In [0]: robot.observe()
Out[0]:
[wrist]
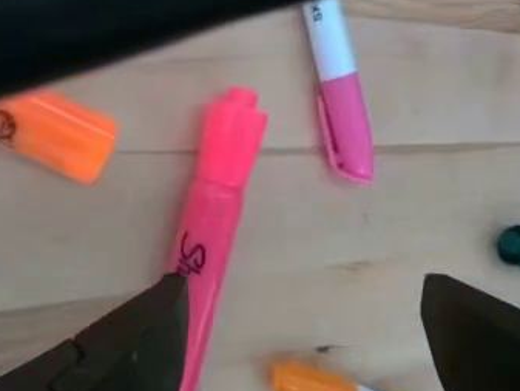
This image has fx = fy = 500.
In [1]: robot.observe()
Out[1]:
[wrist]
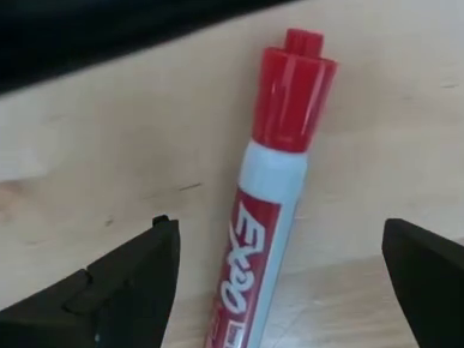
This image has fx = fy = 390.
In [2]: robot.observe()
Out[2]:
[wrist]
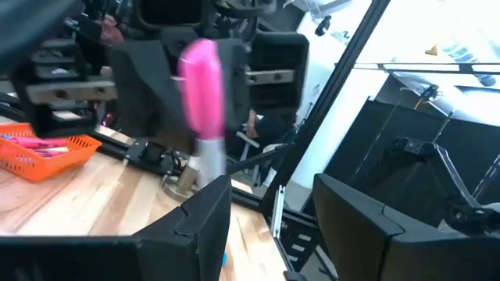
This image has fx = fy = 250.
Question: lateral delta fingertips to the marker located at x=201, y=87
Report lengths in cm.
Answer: left: 2.9 cm

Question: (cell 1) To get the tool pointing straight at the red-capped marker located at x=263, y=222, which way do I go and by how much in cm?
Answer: left: 0.7 cm / up: 0.8 cm

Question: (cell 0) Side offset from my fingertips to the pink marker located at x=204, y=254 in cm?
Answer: left: 2.8 cm

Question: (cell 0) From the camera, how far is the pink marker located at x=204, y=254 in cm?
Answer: 14.8 cm

